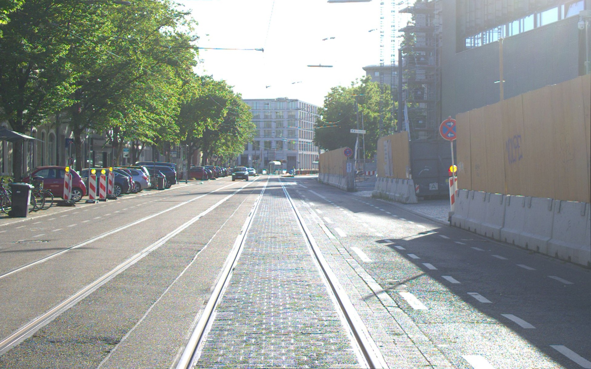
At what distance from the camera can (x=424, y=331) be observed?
32.2ft

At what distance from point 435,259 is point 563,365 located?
31.3ft

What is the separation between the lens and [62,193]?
126ft

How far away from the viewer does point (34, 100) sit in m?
40.5

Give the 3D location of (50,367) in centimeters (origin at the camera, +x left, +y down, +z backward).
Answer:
(185, 141, -801)

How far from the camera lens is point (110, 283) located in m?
13.4

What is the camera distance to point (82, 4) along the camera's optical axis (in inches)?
1478

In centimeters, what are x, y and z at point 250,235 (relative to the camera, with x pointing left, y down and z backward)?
(95, 121, -2348)

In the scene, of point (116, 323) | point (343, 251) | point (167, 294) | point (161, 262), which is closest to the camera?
point (116, 323)

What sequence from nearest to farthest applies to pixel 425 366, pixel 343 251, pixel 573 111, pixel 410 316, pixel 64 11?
1. pixel 425 366
2. pixel 410 316
3. pixel 573 111
4. pixel 343 251
5. pixel 64 11

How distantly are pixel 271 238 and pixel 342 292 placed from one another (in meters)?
9.48

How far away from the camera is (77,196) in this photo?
136ft

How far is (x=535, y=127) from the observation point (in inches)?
806

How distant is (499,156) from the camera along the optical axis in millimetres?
24253

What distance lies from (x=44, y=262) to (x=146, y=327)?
23.1 ft

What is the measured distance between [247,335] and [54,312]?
2370 millimetres

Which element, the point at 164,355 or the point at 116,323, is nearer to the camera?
the point at 164,355

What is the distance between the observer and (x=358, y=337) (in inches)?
364

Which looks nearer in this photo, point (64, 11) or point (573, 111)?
point (573, 111)

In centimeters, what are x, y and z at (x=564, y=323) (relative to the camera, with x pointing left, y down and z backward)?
(-271, 141, -1053)

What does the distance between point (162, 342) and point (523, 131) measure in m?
14.0

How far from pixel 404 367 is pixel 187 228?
17300mm

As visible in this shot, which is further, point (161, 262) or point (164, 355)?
point (161, 262)
